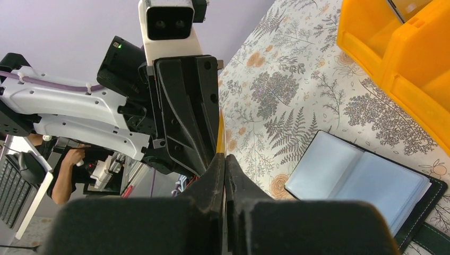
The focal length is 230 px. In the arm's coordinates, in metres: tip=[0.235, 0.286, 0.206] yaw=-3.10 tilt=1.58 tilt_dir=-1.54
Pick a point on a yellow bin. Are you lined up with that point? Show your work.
Yellow bin: pixel (400, 51)
Going straight down, the gripper lands at: (366, 225)
Error right in the picture ≈ 0.117 m
Error up in the picture ≈ 0.124 m
Picture right, in the arm's axes = (cos(yaw), sin(yaw)) = (cos(-3.10), sin(-3.10)) = (-0.999, -0.042)
Picture up, in the arm's axes = (-sin(yaw), cos(yaw)) = (0.042, -0.999)
Move = error right × picture right + error up × picture up = 0.117 × (-0.999, -0.042) + 0.124 × (0.042, -0.999) = (-0.112, -0.129) m
Goal = tip + move = (0.235, 0.286) + (-0.112, -0.129) = (0.123, 0.157) m
Length of the move = √((-0.112)² + (-0.129)²) = 0.171 m
Lined up (within 0.02 m)? 0.171 ≥ 0.02, so no
